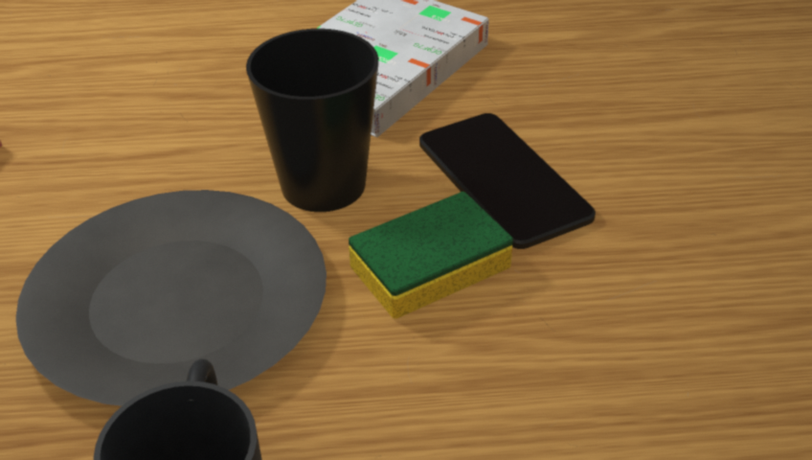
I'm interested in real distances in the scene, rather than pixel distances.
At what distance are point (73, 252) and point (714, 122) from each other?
50.4 centimetres

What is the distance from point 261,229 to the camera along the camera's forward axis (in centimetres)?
69.3

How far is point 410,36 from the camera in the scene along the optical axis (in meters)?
0.86

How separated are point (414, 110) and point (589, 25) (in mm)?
213

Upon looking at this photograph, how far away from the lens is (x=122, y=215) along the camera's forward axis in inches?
27.69

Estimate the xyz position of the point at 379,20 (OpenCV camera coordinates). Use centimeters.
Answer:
(-2.3, -18.6, 87.8)

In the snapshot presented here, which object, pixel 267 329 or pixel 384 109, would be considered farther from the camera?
pixel 384 109

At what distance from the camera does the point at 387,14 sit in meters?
0.89

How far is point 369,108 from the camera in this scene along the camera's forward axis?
0.68m

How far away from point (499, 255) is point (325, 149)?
139 mm

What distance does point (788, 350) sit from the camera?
617 millimetres

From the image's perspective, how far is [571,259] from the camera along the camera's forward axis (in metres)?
0.68

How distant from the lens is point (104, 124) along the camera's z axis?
2.662 feet

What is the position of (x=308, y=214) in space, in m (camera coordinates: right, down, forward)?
(-0.071, -0.012, 0.722)

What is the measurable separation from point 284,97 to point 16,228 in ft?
0.76

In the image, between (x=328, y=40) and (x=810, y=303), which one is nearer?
(x=810, y=303)

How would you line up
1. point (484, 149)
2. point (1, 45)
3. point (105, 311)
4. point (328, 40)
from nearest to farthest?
point (105, 311), point (328, 40), point (484, 149), point (1, 45)
